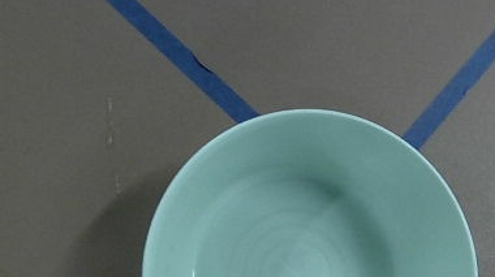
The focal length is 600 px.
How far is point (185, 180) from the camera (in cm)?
21.6
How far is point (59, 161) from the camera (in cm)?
25.6
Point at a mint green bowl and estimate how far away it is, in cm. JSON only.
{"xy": [310, 243], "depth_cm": 25.5}
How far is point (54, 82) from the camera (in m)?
0.264
